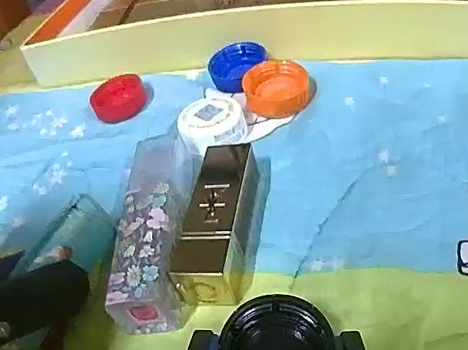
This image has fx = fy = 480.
**Do you know how wide the orange cap at (278, 85) is in m? A rough figure will do.**
0.03

**how far apart the orange cap at (278, 85) and the black round cap at (278, 345)
Answer in m. A rough figure will do.**
0.13

**Estimate how far from the lens the orange cap at (278, 85) is. Answer in m. A rough figure will do.**
0.21

